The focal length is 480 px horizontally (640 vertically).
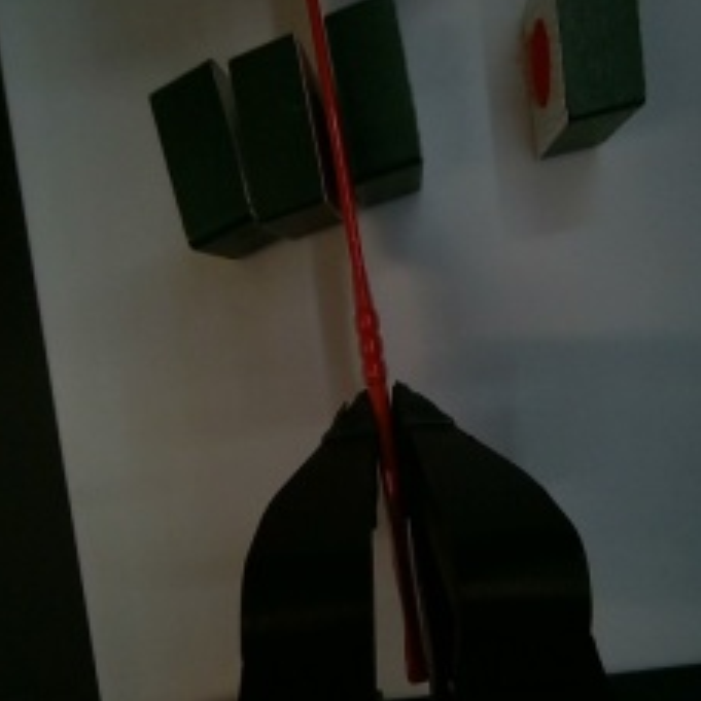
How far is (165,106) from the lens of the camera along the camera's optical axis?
0.147 metres

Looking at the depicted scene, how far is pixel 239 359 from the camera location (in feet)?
0.614

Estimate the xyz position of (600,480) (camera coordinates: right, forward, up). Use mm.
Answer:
(90, 168, -35)

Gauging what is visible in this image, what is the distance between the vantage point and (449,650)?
9.9 cm

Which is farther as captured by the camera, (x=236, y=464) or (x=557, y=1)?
(x=236, y=464)

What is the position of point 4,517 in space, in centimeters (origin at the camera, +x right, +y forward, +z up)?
(-14.8, 21.0, -5.4)

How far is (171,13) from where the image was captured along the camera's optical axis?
184 millimetres

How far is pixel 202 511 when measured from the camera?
0.193m

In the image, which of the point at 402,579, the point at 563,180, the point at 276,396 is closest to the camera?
the point at 402,579

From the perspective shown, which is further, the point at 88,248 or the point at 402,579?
the point at 88,248

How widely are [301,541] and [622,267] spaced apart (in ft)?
0.458

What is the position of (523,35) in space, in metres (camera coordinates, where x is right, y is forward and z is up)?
(0.059, 0.162, 0.080)

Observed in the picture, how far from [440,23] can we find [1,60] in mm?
171

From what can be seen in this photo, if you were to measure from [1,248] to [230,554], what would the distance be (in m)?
0.132

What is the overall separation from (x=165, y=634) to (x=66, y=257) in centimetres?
12.1

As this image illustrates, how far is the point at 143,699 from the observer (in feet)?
0.662

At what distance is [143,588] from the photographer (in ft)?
0.653

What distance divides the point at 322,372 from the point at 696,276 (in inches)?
5.21

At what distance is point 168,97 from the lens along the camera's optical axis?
0.482 feet

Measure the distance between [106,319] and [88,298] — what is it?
10 mm

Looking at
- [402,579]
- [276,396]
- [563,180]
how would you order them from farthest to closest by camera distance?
[276,396]
[563,180]
[402,579]

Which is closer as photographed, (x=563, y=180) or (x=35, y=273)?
(x=563, y=180)

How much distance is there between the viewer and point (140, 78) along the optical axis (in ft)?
0.616
